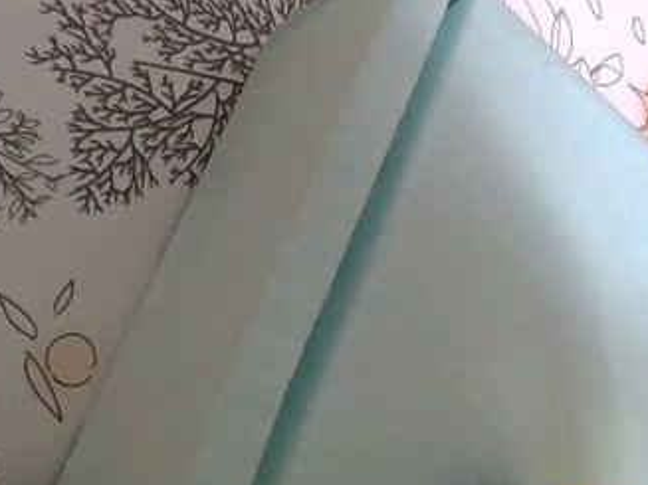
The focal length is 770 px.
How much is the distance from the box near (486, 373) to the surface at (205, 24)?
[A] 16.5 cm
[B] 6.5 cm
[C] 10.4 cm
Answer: [B]
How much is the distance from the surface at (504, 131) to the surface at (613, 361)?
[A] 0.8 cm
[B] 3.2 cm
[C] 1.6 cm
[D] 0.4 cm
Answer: [B]
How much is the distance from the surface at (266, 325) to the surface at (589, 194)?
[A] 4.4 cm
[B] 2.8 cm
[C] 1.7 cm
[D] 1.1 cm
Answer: [A]
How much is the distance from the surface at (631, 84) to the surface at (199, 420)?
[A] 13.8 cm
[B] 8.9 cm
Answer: [A]
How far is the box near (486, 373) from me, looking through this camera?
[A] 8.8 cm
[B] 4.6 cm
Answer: [A]
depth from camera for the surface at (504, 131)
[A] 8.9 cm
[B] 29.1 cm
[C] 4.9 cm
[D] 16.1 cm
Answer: [A]
